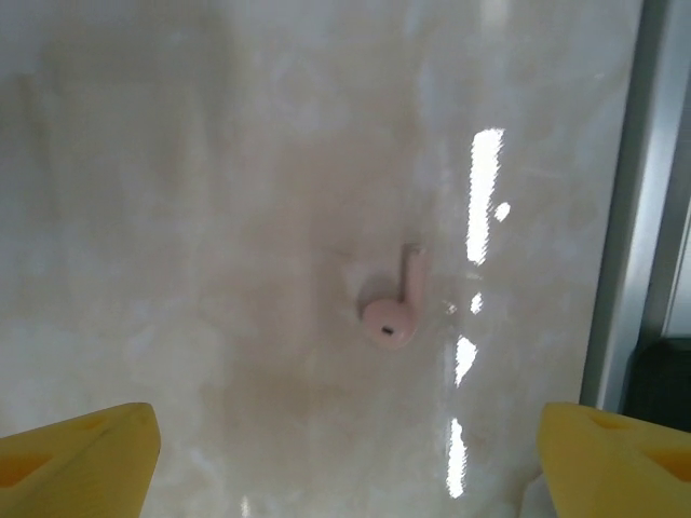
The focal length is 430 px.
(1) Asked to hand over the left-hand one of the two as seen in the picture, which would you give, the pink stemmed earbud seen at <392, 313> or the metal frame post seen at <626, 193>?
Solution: the pink stemmed earbud
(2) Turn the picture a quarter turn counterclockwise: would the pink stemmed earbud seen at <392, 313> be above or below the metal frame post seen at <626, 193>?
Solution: below
